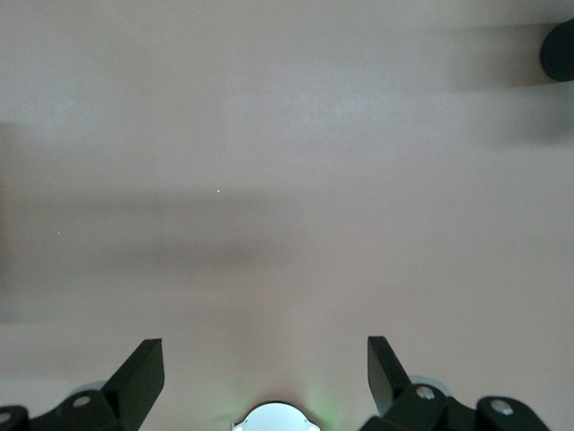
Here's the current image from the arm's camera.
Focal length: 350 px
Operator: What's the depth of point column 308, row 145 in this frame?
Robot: 62.3 centimeters.
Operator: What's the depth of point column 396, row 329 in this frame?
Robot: 69.9 centimeters.
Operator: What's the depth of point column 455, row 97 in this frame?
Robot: 60.5 centimeters.
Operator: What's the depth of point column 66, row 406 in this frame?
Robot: 10.1 centimeters.
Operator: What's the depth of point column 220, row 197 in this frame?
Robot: 64.2 centimeters.
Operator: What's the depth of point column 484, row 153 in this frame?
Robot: 62.6 centimeters.
